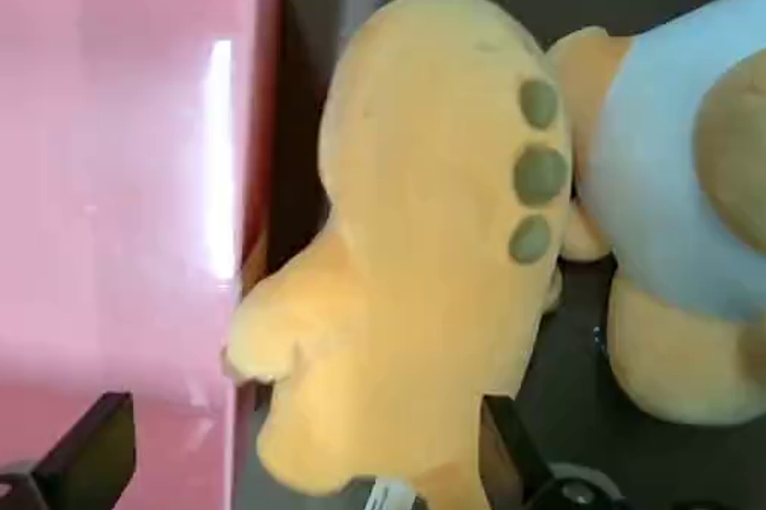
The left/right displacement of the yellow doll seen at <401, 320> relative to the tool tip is 31 millimeters right.
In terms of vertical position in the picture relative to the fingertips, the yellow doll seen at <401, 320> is further up.
